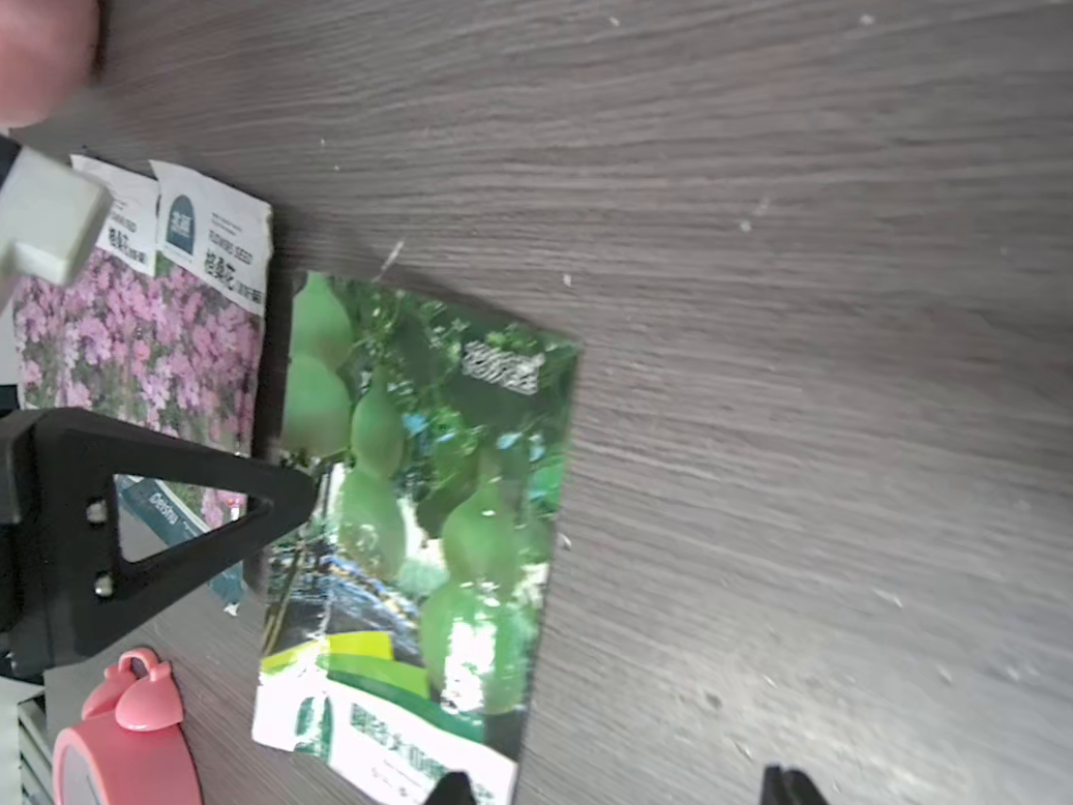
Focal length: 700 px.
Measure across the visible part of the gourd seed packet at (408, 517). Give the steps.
True size: about 18.7 cm
Edge pixels: (366, 792), (442, 303)
Size in pixels = sqrt((442 - 366)^2 + (792 - 303)^2) = 495 px
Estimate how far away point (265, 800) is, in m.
0.338
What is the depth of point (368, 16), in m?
0.237
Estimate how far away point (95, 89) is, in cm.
38.7
